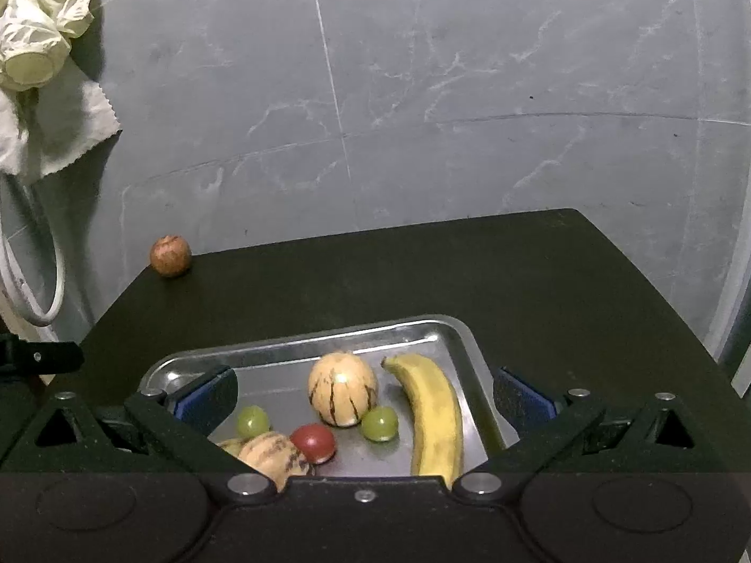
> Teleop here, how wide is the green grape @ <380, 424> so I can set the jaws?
2.7 cm.
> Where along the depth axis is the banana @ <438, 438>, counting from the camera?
23.9 cm.
